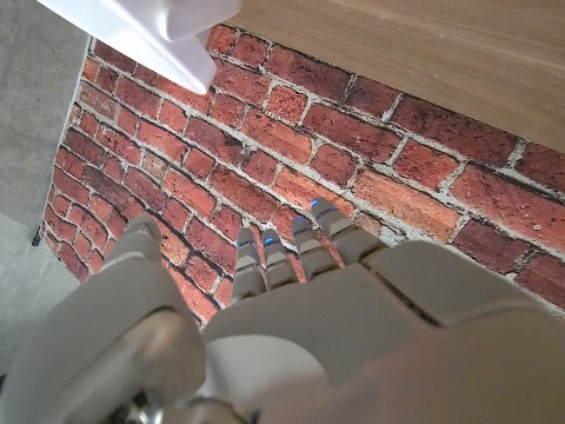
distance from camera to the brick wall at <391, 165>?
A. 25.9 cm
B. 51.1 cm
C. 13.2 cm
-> B
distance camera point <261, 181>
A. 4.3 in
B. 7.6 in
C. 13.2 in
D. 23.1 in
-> D
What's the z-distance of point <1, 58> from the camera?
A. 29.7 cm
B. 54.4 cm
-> B
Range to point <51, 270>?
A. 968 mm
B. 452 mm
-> A
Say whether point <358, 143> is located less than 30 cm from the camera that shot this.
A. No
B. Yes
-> A
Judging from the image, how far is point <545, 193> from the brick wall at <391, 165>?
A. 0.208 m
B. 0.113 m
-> A
